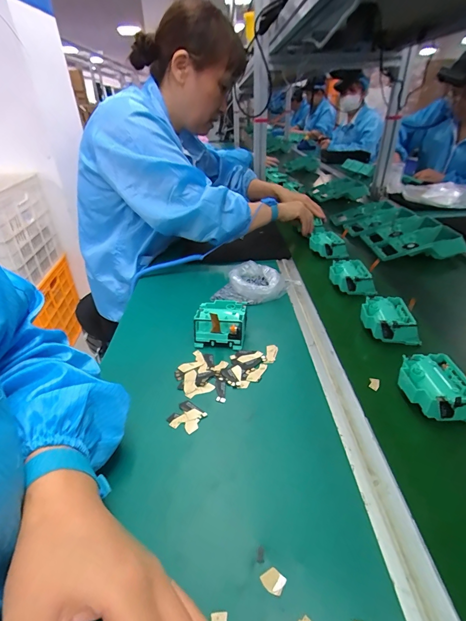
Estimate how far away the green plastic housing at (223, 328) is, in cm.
49.1
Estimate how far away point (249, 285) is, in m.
0.581
